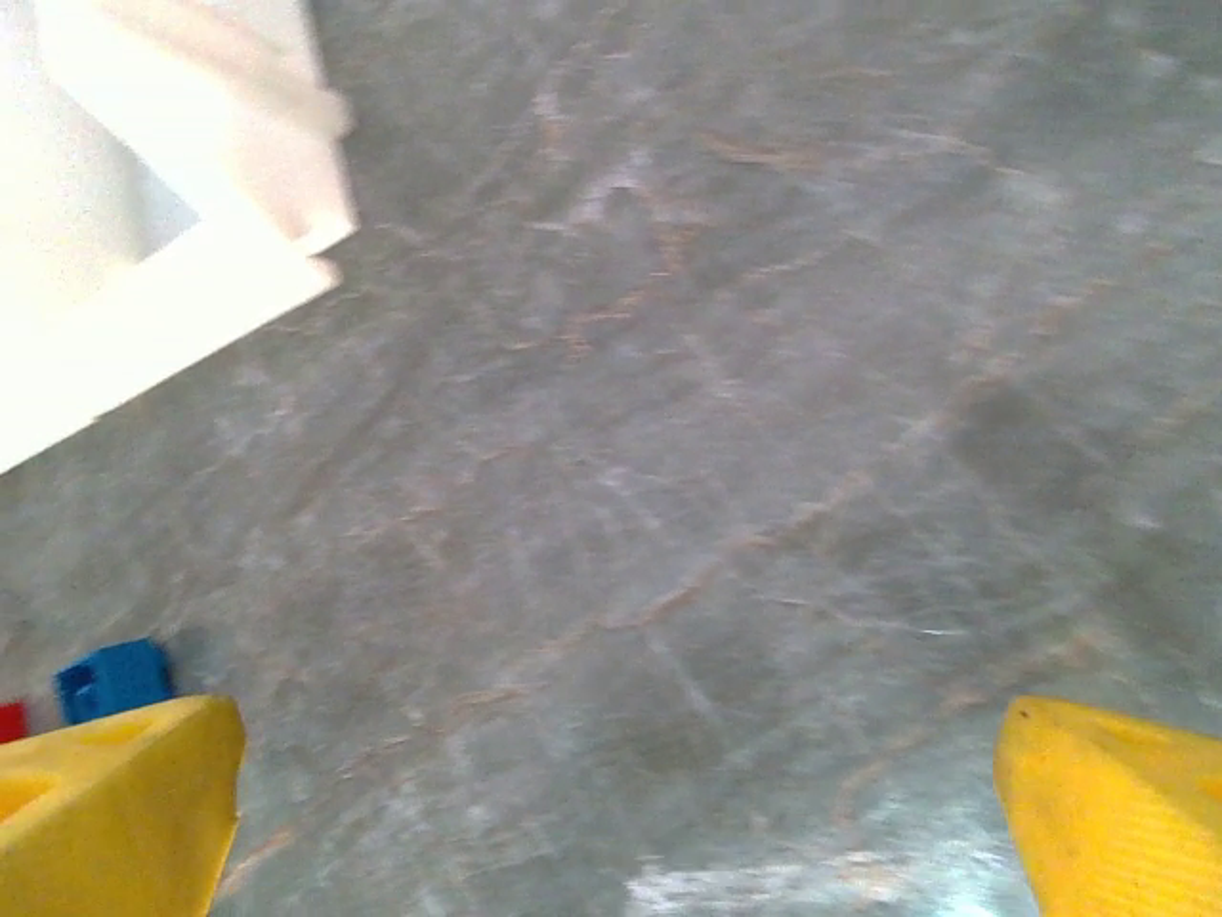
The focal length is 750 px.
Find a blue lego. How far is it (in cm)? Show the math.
Location: (125, 677)
Endpoints: (58, 693), (167, 665)
Apparent size = sqrt((167 - 58)**2 + (693 - 665)**2) = 113 px
Actual size ~ 3.8 cm
Distance from the camera = focal length * actual size / apparent size = 750 * 3.8 / 113 = 25.2 cm
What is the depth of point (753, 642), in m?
0.17
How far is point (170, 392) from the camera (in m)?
0.27
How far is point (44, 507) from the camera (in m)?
0.31
